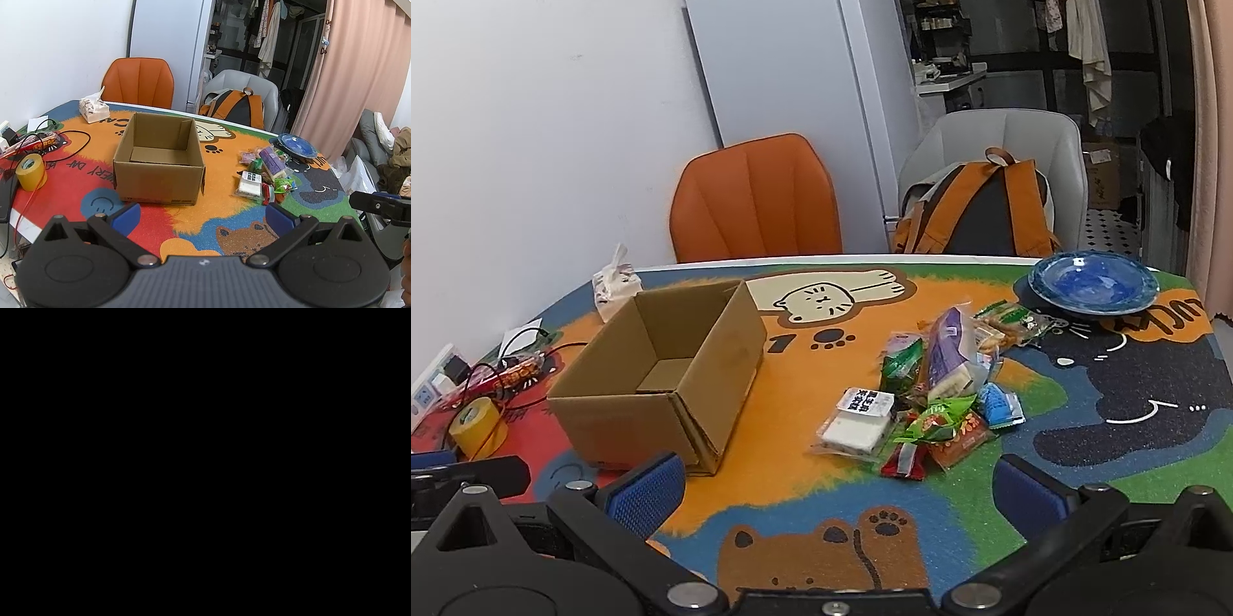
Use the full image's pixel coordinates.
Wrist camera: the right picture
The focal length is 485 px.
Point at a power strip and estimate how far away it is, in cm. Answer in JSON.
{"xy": [424, 393], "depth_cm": 61.0}
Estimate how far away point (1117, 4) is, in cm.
209.6
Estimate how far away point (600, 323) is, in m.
0.771
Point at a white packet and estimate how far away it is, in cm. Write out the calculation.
Pixel: (857, 422)
Opposite edges: (833, 412), (888, 430)
Apparent size = √((888 − 833)² + (430 − 412)²) = 58 px
Physical size ≈ 5.1 cm
Depth = focal length × physical size / apparent size = 485 × 5.1 / 58 = 42.6 cm
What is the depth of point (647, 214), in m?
1.184
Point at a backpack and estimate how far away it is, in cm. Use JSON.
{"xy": [983, 215], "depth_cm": 89.2}
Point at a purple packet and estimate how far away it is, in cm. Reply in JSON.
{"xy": [944, 345], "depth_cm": 40.9}
